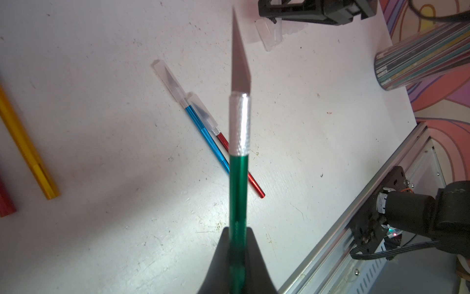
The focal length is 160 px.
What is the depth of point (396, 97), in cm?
38.0
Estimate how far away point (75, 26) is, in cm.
14.3
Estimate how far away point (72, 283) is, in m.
0.130
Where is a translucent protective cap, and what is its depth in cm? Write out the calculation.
Position in the image: (204, 115)
Opposite edges: (189, 94), (217, 134)
Apparent size = √((217 - 189)² + (134 - 94)²) = 49 px
Actual size ≈ 5.1 cm
Depth = focal length × actual size / apparent size = 160 × 5.1 / 49 = 16.7 cm
